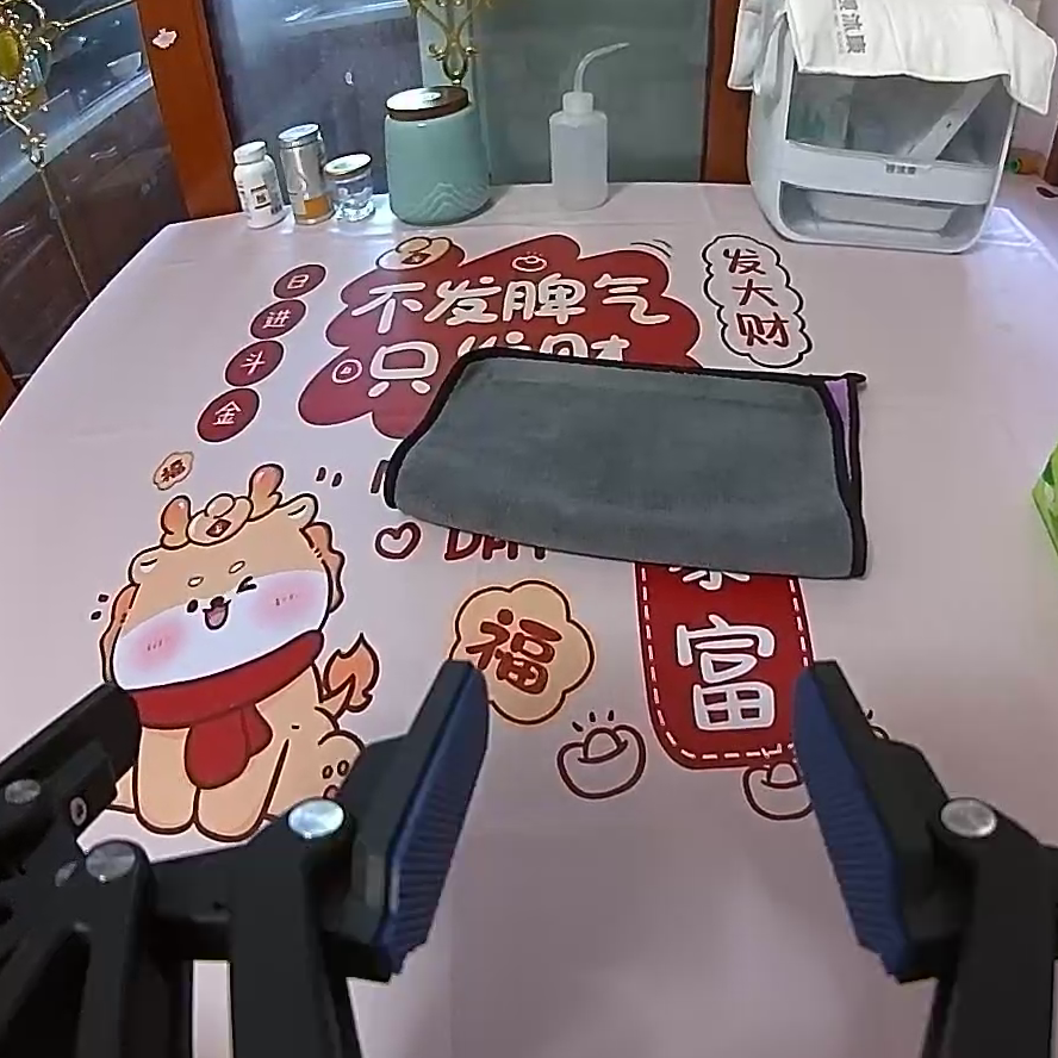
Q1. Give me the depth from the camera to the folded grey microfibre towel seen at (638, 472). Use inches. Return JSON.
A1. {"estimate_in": 18.8}

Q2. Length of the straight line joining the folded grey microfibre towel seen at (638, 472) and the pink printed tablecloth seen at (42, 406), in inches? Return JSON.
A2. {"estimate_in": 23.7}

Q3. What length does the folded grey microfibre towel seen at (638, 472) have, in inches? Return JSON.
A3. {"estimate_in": 12.3}

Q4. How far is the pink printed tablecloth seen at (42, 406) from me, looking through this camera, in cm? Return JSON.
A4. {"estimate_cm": 54.6}

